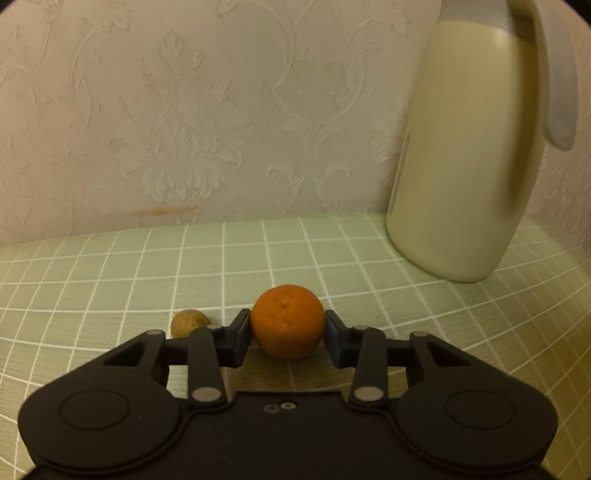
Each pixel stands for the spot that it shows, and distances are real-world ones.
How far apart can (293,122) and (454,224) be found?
0.560 ft

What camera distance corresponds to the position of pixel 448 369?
65mm

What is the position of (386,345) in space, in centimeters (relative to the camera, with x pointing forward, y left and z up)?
(8.7, -3.3, -3.3)

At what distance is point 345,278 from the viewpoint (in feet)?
0.679

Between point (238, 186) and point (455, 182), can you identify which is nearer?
point (455, 182)

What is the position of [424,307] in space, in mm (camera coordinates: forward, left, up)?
(184, -101, -42)

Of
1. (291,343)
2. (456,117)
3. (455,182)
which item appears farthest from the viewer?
(455,182)

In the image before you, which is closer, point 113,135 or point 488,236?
point 488,236

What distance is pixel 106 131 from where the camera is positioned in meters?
0.204

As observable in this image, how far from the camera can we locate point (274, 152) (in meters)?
0.256

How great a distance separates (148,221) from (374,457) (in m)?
0.294

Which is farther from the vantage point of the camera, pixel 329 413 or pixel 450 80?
pixel 450 80

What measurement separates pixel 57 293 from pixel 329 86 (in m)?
0.312

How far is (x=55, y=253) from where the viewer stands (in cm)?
21.1

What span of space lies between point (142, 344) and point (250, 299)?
0.106 meters

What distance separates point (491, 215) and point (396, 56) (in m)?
0.182

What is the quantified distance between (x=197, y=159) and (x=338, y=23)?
192mm

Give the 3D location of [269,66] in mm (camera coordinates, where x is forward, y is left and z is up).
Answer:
(206, 18, 166)

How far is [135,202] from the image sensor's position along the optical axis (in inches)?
10.00

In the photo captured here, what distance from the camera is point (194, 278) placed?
20.0cm

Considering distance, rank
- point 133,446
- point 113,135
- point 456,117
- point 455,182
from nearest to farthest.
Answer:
1. point 133,446
2. point 456,117
3. point 455,182
4. point 113,135

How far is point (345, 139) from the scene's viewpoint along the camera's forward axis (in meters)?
0.260

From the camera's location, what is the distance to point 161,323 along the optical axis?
16.4 cm
